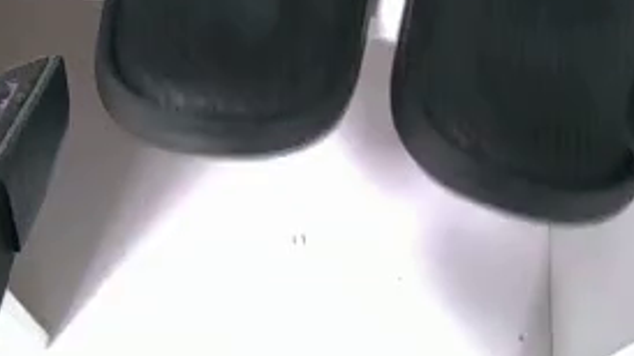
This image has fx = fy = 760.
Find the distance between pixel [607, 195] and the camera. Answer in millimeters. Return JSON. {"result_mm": 213}
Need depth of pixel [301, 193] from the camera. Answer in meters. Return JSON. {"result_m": 0.437}
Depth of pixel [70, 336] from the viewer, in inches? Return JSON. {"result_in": 16.0}
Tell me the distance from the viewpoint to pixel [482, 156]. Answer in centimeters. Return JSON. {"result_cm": 21.1}
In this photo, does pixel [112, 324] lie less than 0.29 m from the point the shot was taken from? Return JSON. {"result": false}
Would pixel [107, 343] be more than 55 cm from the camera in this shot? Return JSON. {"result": false}
